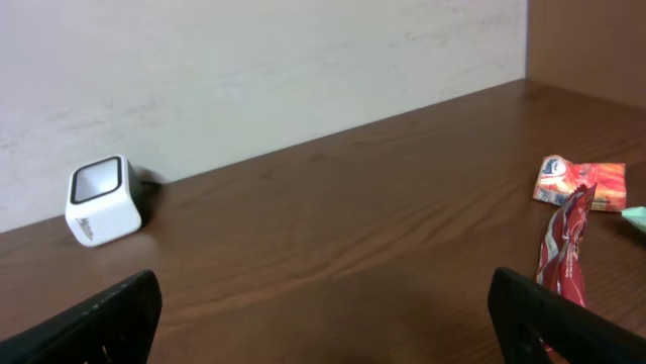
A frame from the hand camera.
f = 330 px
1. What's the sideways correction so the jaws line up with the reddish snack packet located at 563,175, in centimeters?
About 23.9 cm right.
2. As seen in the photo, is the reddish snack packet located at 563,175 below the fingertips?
No.
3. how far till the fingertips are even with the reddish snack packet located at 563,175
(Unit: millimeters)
Close to 223 mm.
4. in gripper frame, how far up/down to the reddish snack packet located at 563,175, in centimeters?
Go 5.7 cm down.
